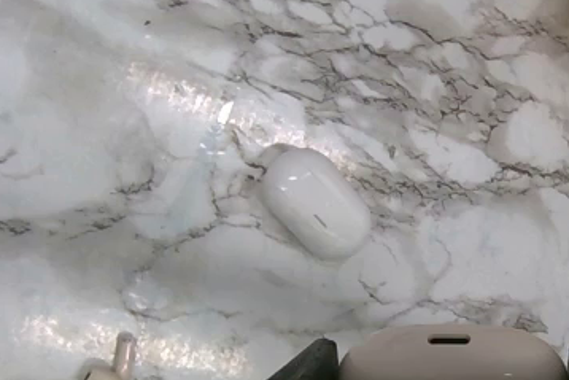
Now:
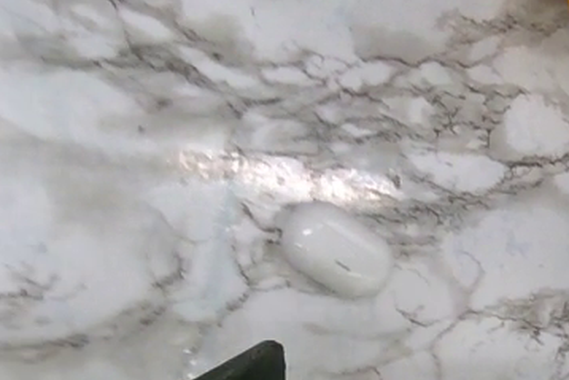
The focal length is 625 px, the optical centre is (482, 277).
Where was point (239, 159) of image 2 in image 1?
[241, 84]
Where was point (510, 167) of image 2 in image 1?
[503, 169]
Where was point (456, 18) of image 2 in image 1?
[490, 8]
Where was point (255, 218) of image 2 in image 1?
[241, 149]
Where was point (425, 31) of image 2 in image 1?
[457, 11]
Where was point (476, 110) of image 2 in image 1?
[484, 103]
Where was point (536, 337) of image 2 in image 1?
hidden
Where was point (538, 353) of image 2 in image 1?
hidden
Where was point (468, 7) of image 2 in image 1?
[503, 0]
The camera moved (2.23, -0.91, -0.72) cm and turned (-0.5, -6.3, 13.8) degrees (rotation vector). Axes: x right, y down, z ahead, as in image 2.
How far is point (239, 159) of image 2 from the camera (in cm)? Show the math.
Match in image 1: (241, 84)
Lens distortion: small
Corrected for the turn = (241, 84) rotated by (0.5, 6.3, -13.8) degrees = (278, 138)
Parallax in x = 278 − 239 = 39 px
Pixels from centre = 278 − 482 = -204 px
Depth = (focal length × move right − pixels from centre × move ahead) ÷ parallax = (625 × 2.23 − (-204) × (-0.72)) ÷ 39 = (1393.75 − 146.88) ÷ 39 = 1246.87 ÷ 39 = 32.0 cm
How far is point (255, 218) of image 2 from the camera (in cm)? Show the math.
Match in image 1: (241, 149)
Lens distortion: small
Corrected for the turn = (241, 149) rotated by (0.5, 6.3, -13.8) degrees = (293, 199)
Parallax in x = 293 − 255 = 38 px
Pixels from centre = 293 − 482 = -189 px
Depth = (focal length × move right − pixels from centre × move ahead) ÷ parallax = (625 × 2.23 − (-189) × (-0.72)) ÷ 38 = (1393.75 − 136.08) ÷ 38 = 1257.67 ÷ 38 = 33.1 cm
